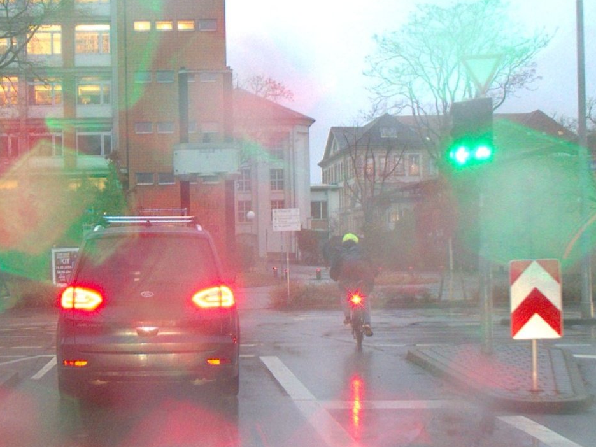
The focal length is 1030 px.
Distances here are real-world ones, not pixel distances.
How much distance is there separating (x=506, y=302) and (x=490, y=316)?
0.68ft

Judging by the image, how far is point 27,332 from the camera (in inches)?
364

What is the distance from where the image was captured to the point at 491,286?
34.6ft

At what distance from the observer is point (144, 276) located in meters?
9.51

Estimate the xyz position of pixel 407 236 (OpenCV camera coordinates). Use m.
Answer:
(1.11, 0.13, 10.60)

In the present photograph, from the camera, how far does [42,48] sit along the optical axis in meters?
10.4

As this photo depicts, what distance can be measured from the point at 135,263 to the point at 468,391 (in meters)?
3.59

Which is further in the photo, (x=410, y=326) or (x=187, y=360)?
(x=410, y=326)

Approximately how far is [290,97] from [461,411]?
16.4 feet

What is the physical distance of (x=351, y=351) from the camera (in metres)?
10.7

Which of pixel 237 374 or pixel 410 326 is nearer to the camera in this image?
pixel 237 374

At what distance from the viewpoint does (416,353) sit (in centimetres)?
1063

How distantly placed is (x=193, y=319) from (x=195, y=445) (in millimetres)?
1099

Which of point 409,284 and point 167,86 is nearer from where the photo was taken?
point 409,284

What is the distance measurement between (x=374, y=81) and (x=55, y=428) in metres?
6.60

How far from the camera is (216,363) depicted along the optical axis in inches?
366

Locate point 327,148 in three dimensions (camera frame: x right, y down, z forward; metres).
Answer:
(0.39, -0.96, 13.80)

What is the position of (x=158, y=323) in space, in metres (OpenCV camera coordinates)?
(-1.29, 0.88, 9.43)

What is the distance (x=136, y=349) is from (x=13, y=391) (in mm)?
1203

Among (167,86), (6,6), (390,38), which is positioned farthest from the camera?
(167,86)

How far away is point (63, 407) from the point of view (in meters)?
9.28

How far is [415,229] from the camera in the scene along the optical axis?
1060 centimetres

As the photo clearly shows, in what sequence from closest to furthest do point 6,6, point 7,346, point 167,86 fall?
1. point 7,346
2. point 6,6
3. point 167,86
